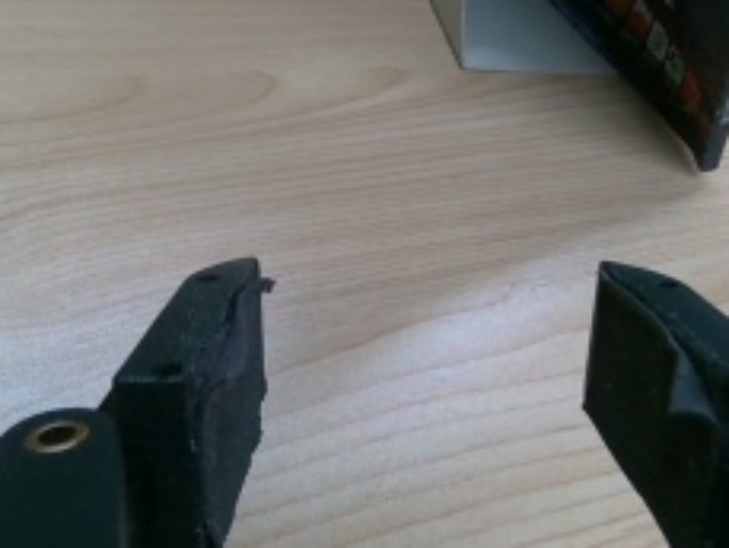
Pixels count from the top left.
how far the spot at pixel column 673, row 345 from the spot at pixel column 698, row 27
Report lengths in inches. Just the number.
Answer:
7.7
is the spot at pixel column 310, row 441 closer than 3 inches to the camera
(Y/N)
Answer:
N
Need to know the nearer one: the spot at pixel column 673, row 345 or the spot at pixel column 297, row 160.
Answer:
spot at pixel column 673, row 345
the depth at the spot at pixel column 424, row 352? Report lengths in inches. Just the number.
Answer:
7.6
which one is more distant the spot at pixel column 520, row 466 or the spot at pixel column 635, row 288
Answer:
spot at pixel column 520, row 466
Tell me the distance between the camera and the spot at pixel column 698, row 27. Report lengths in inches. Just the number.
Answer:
9.2
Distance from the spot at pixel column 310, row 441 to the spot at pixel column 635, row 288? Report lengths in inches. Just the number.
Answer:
4.0
